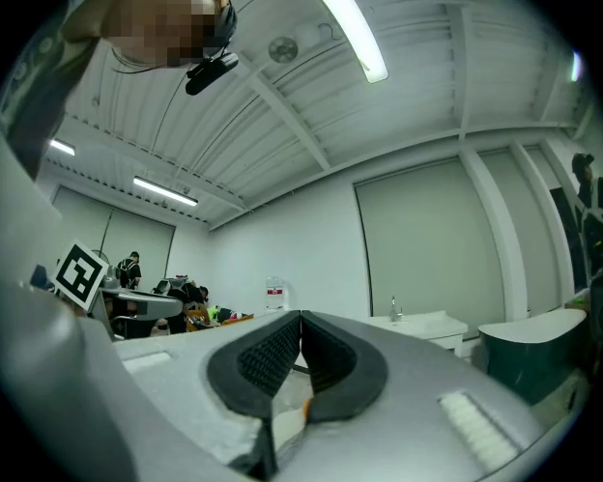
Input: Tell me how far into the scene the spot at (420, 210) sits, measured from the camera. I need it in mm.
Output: 1385 millimeters.
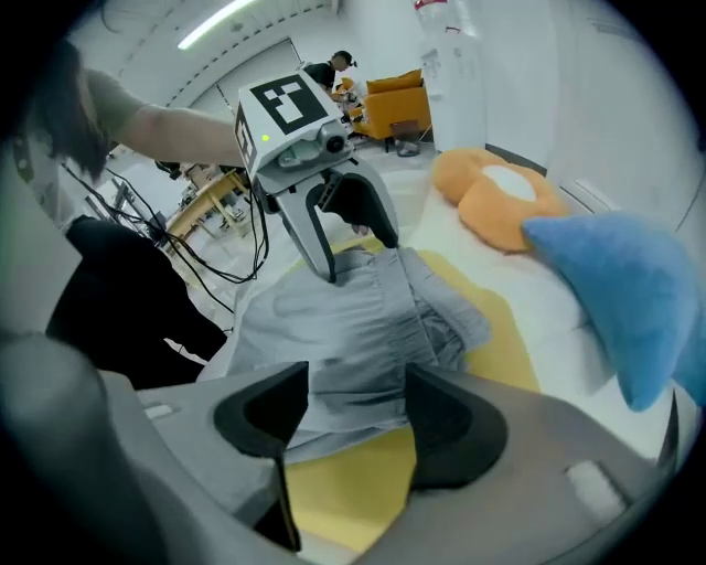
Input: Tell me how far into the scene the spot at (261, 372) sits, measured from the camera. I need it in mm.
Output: 65 millimeters.
